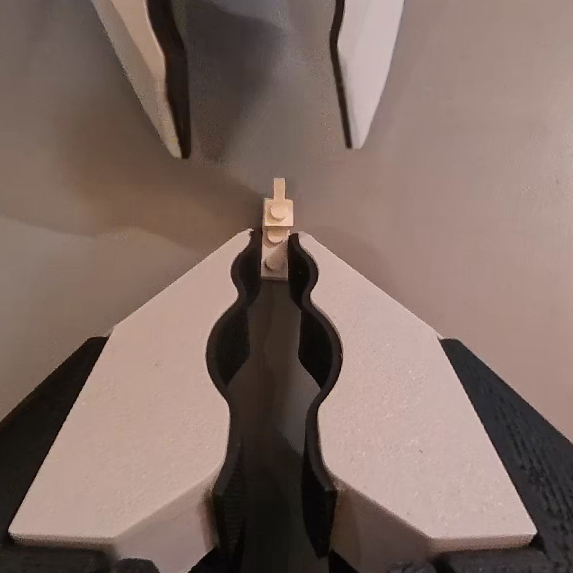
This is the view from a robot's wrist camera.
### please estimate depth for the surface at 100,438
~7.6 centimeters

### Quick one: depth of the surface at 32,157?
~16.2 centimeters

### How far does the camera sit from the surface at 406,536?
~6.5 centimeters

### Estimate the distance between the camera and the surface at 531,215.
~16.0 centimeters

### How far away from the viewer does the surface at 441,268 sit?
~15.5 centimeters

